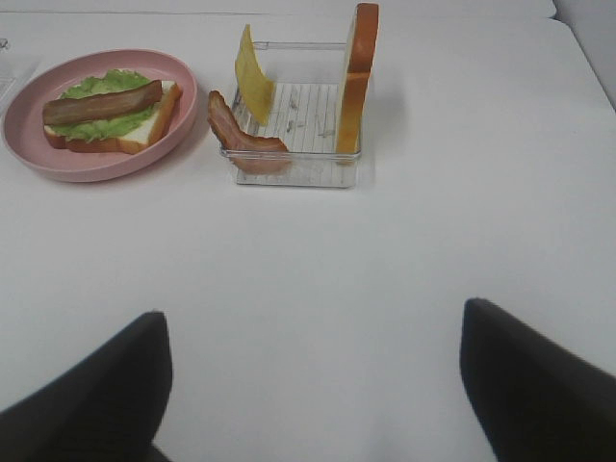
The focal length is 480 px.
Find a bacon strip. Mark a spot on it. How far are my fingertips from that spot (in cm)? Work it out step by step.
Where the fingertips would meet: at (309, 338), depth ≈ 12.0 cm
Bacon strip: at (110, 105), depth ≈ 51.8 cm
Ahead = object depth − fingertip depth = 51.8 − 12.0 = 39.8 cm
Right of the fingertips ≈ -21.2 cm
Down from the fingertips ≈ -14.7 cm
Total distance = √(ahead² + right² + down²) = √(39.8² + (-21.2)² + (-14.7)²) = 47.4 cm
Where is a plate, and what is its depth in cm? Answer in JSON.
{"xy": [22, 130], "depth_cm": 52.1}
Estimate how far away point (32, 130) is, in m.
0.528
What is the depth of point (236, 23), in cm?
67.8
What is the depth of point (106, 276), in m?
0.418
